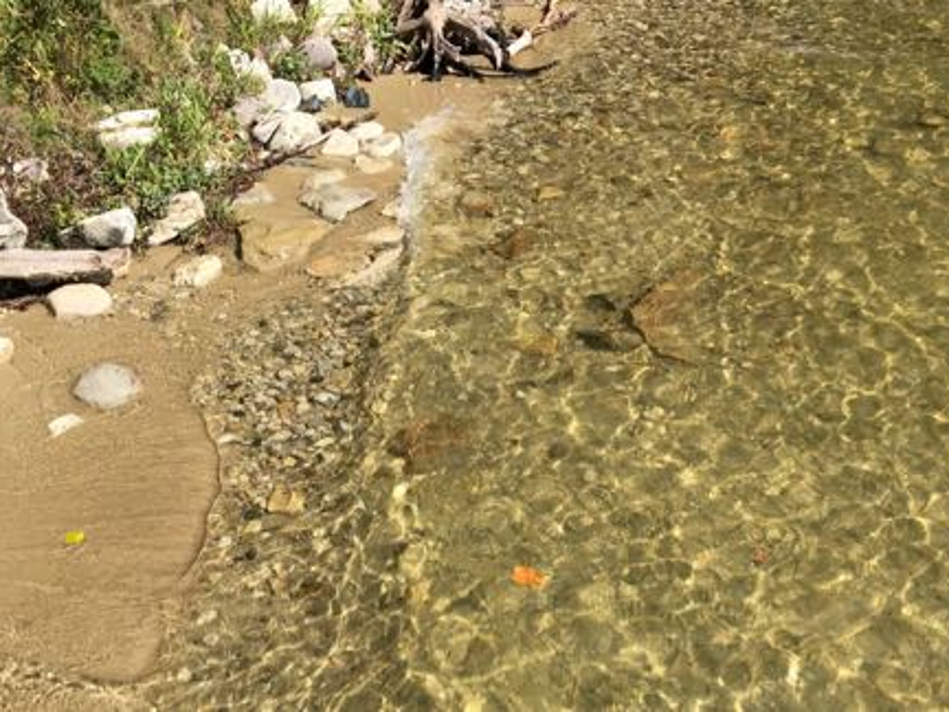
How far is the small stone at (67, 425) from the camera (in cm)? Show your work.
Edge pixels: (48, 434), (82, 417)
Real size ≈ 31.4 cm
Size in the image = sqrt((82 - 48)^2 + (434 - 417)^2) = 38 px
Focal length ≈ 1000 px
Depth = focal length * real size / size in the image = 1000 * 31.4 / 38 = 826.3 cm
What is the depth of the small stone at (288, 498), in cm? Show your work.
Edge pixels: (266, 499), (305, 499)
Real size ≈ 28.9 cm
Size in the image = 305 - 266 = 39 px
Depth = focal length * real size / size in the image = 1000 * 28.9 / 39 = 741.0 cm
